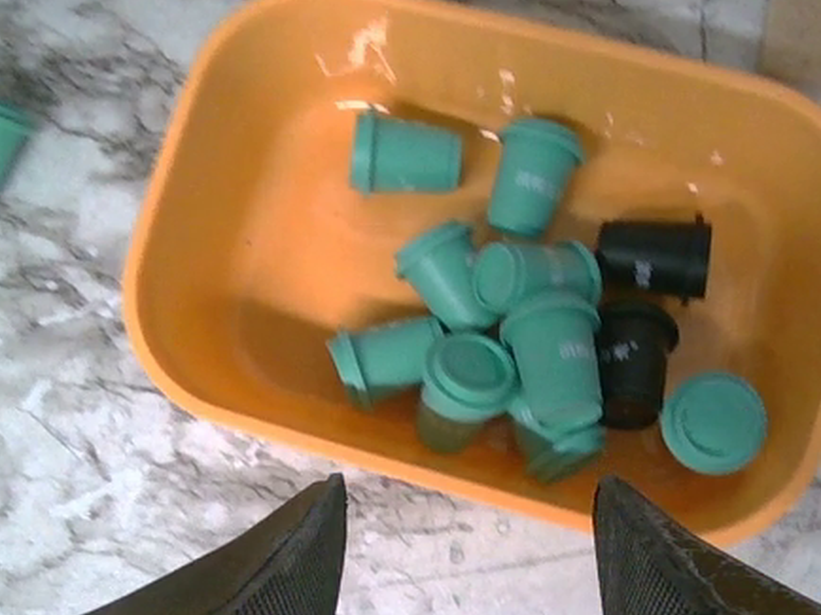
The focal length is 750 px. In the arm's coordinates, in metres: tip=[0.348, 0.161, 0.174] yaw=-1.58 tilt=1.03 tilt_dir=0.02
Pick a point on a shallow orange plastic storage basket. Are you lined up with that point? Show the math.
Shallow orange plastic storage basket: pixel (260, 256)
Where the gripper would land if lowered straight down: (480, 509)
Gap right in the picture ≈ -0.097 m
Gap up in the picture ≈ 0.108 m
Picture right, in the arm's axes = (cos(yaw), sin(yaw)) = (cos(-1.58), sin(-1.58)) = (-0.009, -1.000)
Picture up, in the arm's axes = (-sin(yaw), cos(yaw)) = (1.000, -0.009)
Move = gap right × picture right + gap up × picture up = -0.097 × (-0.009, -1.000) + 0.108 × (1.000, -0.009) = (0.109, 0.096) m
New position = tip + move = (0.348, 0.161) + (0.109, 0.096) = (0.457, 0.257) m
Distance to move = √(0.109² + 0.096²) = 0.145 m
Lined up (within 0.02 m)? 0.145 ≥ 0.02, so no
